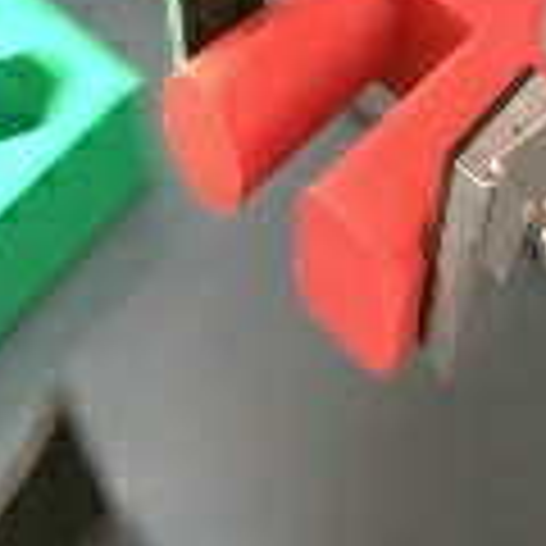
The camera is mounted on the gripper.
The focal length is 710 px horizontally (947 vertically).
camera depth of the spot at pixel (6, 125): 390 mm.
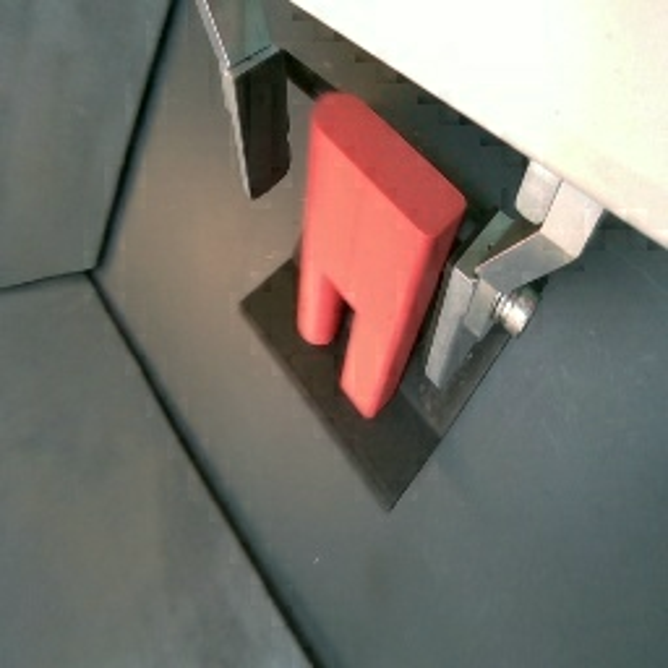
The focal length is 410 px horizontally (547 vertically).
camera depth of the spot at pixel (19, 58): 295 mm.
